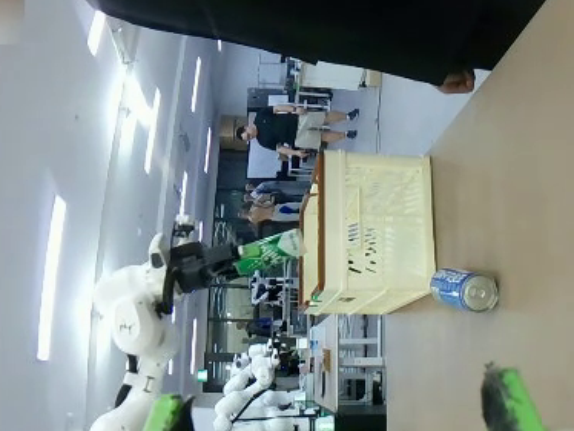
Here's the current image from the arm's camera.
How far does the blue can at (467, 290) lie from the point of view of this shot? Give it in centimeters.
63.4cm.

Depth estimate for point (218, 318), please. Give it in centimeters.
463.0cm.

Could you check which is nearer to the camera, point (551, 117) or point (399, 20)?
Point (551, 117).

I want to know how far point (453, 344) is from the camera. Give it in centimeters.
79.6cm.

How far does point (421, 341) lie from the point of view of this shot? Give it in centimeters.
97.7cm.

Find the distance between point (346, 117) and the camera. Give it in centimeters.
473.5cm.

Is point (269, 138) more than 200cm from where the picture was taken? Reply YES or NO.
YES.

